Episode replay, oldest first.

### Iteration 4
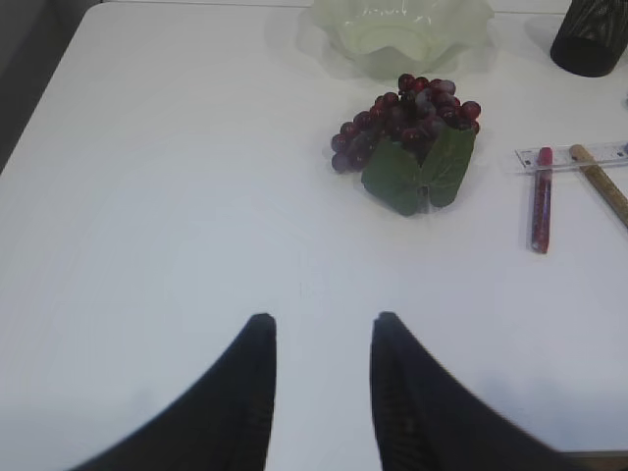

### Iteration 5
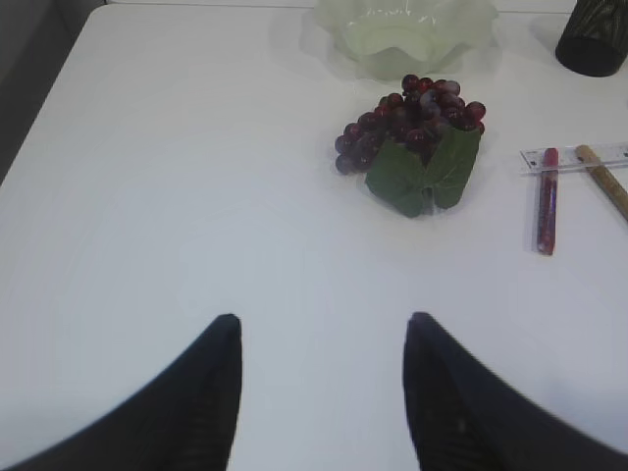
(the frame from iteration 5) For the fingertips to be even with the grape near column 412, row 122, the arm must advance 37.8 cm.

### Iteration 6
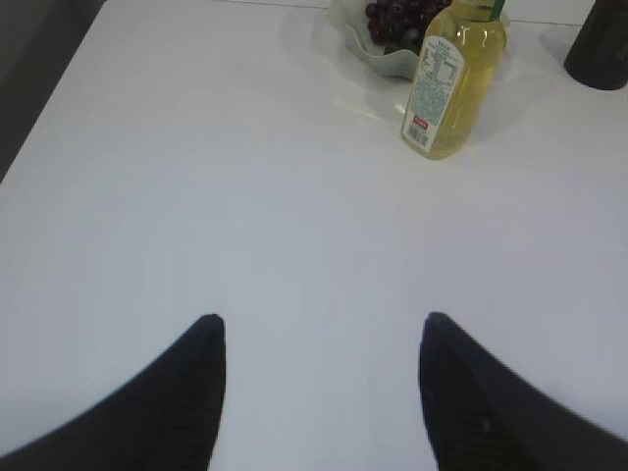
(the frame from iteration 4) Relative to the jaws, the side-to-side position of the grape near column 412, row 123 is 9.2 cm to the right.
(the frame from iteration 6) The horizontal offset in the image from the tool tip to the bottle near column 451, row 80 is 11.0 cm to the right.
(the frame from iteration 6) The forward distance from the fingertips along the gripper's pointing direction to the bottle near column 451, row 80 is 31.8 cm.
